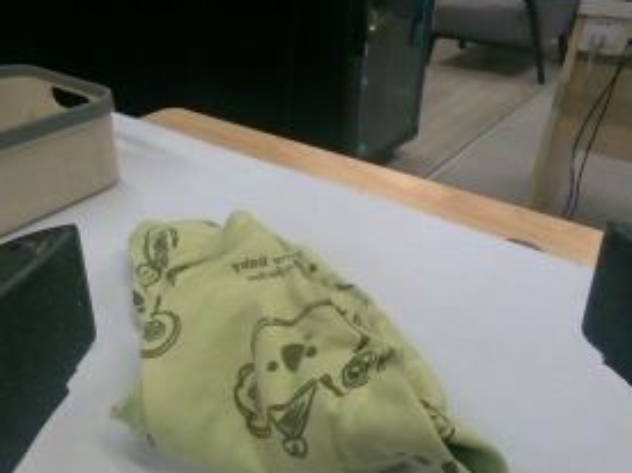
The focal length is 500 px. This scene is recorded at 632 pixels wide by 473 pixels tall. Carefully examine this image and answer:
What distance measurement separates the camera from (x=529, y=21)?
3.064 m

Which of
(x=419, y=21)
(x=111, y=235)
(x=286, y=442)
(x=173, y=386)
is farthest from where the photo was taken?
(x=419, y=21)

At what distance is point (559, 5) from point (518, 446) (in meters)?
3.477

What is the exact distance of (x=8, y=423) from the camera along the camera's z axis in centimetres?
6.9

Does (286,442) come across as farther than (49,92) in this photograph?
No

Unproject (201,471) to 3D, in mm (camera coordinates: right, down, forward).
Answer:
(-58, 119, 248)

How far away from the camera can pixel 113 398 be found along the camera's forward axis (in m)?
0.284

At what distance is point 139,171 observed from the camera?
54.3cm

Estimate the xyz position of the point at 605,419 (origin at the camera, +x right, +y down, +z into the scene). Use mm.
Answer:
(162, 102, 279)

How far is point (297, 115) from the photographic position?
1.619m

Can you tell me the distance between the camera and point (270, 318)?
26.2 centimetres

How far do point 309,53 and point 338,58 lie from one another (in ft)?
0.298

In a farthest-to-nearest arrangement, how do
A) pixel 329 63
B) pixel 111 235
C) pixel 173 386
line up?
pixel 329 63 > pixel 111 235 > pixel 173 386

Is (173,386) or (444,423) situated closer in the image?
(444,423)

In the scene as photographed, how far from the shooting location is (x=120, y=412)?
245 mm

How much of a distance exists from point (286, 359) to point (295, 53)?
142.6 centimetres

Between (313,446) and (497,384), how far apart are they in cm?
14.2

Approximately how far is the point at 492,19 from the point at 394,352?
10.987 feet

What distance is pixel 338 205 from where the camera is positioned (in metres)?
0.482

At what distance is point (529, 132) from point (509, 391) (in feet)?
8.291

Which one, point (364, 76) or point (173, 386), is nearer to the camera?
point (173, 386)

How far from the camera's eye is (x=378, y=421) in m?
0.197

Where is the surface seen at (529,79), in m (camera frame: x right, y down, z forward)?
(1.413, -1.042, 3.363)
